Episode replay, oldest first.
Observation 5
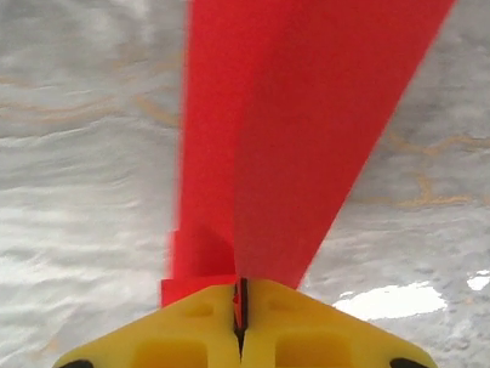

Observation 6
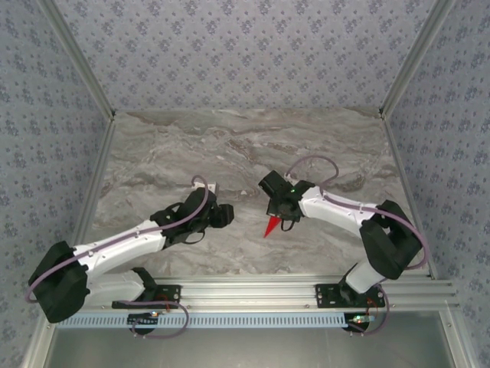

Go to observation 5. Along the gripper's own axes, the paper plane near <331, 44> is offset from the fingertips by 2.7 cm right, 3.6 cm up and 6.4 cm forward.
